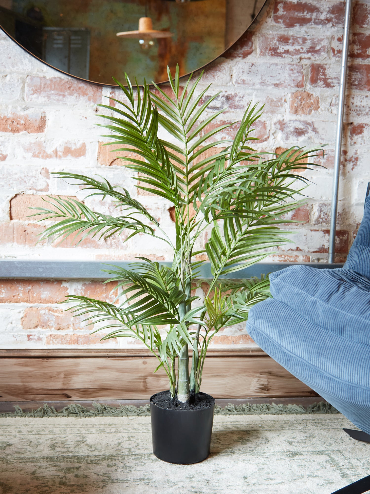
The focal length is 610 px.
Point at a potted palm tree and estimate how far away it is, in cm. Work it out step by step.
Pixel: (198, 206)
Edge pixels: (169, 461), (190, 79)
Apparent size = √((190 - 169)² + (461 - 79)²) = 383 px
True size ≈ 92.6 cm
Depth = focal length × true size / apparent size = 610 × 92.6 / 383 = 147.5 cm
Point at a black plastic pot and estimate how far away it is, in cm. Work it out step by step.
Pixel: (181, 434)
Edge pixels: (151, 429), (210, 438)
Apparent size = √((210 - 151)² + (438 - 429)²) = 60 px
True size ≈ 14.4 cm
Depth = focal length × true size / apparent size = 610 × 14.4 / 60 = 146.4 cm
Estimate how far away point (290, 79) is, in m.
1.802
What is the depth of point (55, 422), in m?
1.692
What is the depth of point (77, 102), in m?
1.751
